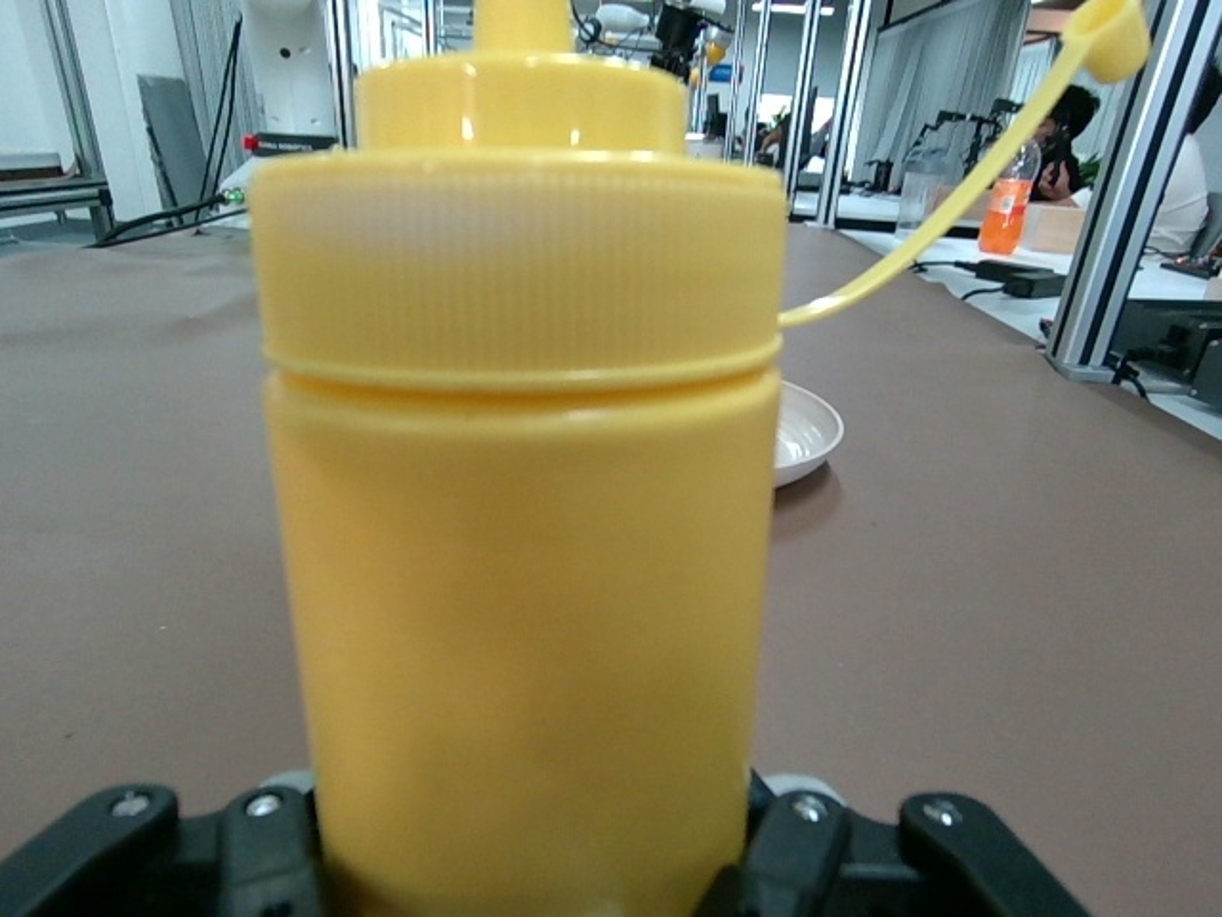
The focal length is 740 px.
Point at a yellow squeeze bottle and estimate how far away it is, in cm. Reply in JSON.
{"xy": [524, 386], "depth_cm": 6.9}
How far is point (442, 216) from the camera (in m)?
0.065
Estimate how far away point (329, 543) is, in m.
0.078
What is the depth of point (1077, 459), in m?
0.480
